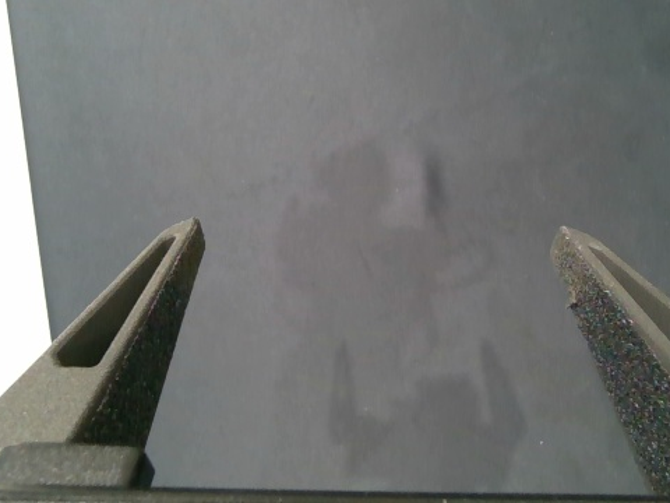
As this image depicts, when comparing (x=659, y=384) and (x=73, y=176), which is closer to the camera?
(x=659, y=384)

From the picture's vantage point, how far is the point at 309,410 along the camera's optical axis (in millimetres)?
337

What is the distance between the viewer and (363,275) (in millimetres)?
354

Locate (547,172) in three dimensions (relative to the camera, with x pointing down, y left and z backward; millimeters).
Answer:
(-61, -165, -347)

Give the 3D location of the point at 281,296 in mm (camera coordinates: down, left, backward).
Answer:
(36, 43, -362)

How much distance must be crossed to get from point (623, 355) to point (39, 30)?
0.596 m

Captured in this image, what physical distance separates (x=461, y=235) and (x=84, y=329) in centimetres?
30.1

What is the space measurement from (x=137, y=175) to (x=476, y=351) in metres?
0.327

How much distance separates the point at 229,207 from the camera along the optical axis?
38.9 cm

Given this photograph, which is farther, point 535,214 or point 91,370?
point 535,214

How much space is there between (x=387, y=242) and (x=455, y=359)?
4.00 inches

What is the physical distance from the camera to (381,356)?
1.105ft

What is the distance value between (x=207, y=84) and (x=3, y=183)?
22.1 centimetres

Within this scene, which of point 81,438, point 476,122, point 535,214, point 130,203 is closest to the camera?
point 81,438

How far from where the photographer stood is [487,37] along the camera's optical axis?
1.261 ft

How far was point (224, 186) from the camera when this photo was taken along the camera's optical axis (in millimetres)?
395

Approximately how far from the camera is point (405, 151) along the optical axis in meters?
0.372

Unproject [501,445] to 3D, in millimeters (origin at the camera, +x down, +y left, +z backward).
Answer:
(133, -114, -308)

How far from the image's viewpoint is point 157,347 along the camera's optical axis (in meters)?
0.093

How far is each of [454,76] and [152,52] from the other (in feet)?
0.957

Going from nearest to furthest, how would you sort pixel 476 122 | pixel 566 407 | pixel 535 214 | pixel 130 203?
pixel 566 407, pixel 535 214, pixel 476 122, pixel 130 203

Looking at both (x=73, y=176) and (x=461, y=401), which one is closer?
(x=461, y=401)

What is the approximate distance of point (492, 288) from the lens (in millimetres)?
333
